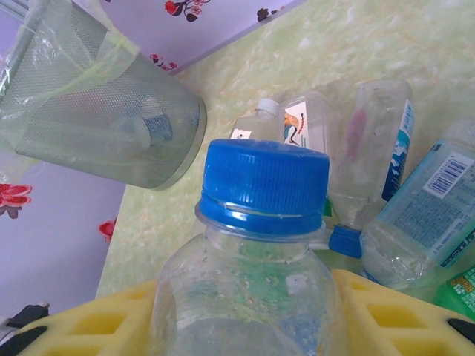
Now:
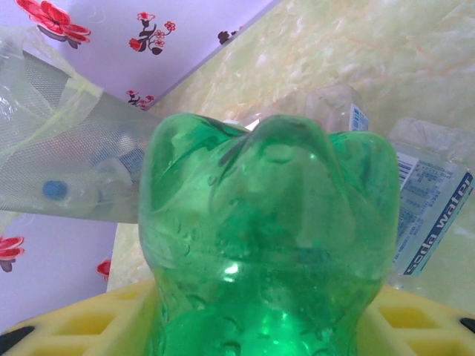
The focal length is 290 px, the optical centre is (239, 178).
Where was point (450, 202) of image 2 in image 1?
out of view
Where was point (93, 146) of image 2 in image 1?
[124, 104]
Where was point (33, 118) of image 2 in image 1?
[72, 66]
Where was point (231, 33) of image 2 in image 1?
[271, 12]
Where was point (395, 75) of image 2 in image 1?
[448, 78]
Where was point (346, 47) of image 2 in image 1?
[398, 44]
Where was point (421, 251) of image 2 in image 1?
[460, 246]
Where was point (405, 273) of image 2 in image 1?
[442, 264]
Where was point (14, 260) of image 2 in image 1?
[20, 208]
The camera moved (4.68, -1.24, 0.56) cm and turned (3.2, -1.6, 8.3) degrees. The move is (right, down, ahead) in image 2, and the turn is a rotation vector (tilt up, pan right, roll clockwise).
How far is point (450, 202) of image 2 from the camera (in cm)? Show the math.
Same point in image 1: out of view, so can't triangulate
Depth by eye ≈ 17.9 cm
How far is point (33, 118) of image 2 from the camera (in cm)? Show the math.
Same point in image 1: (72, 66)
Lens distortion: small
Without the rotation = (72, 66) rotated by (-3.2, 1.6, -8.3) degrees = (73, 109)
Shift in x = 73 - 33 = 40 px
Pixels from centre = 73 - 239 = -166 px
Depth = (focal length × move right - pixels from centre × move ahead) / shift = (290 × 4.68 - (-166) × 0.56) / 40 = (1357.2 - (-92.96)) / 40 = 1450.16 / 40 = 36.3 cm
